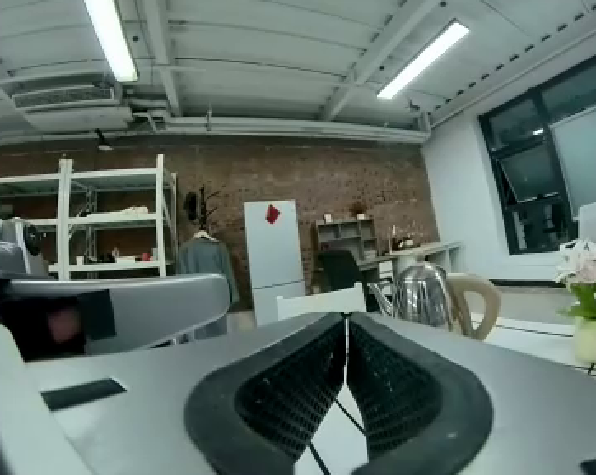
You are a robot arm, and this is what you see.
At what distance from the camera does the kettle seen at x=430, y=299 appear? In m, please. 0.39
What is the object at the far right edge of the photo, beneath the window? Pale flowers in a vase
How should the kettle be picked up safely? It should be grasped by its beige handle and kept upright, in case it contains hot liquid.
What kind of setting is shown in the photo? It is an indoor room with a brick back wall, white shelving and fluorescent ceiling lights.
